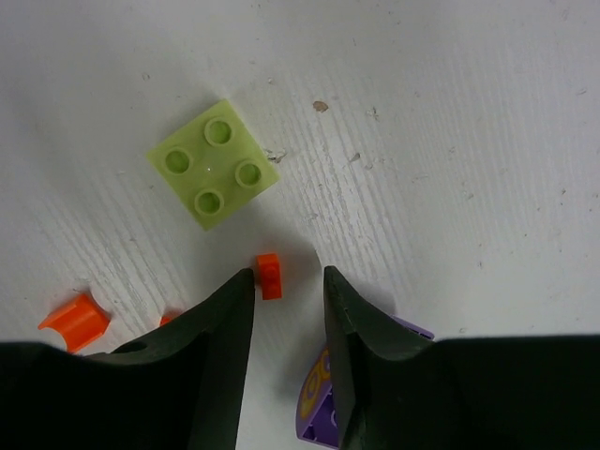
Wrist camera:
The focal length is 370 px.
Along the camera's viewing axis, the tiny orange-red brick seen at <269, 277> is 14.9 centimeters out.
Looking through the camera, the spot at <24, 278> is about 13.4 centimeters away.
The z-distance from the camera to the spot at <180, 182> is 11.8 centimeters.
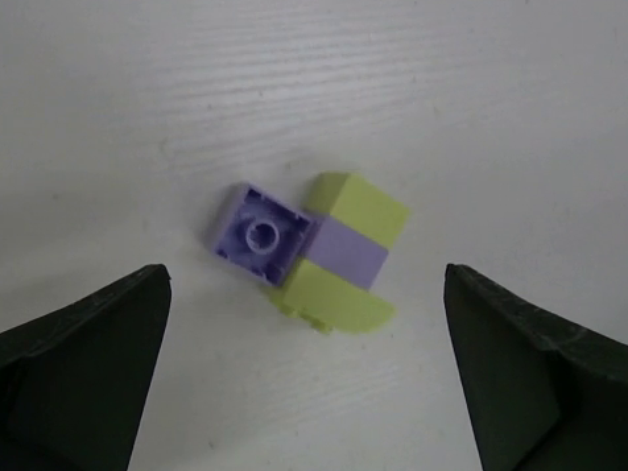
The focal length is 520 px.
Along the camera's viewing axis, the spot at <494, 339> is 10.7 centimeters out.
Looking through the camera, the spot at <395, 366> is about 25.7 centimeters away.
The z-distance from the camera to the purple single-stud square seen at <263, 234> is 20.8 centimeters.
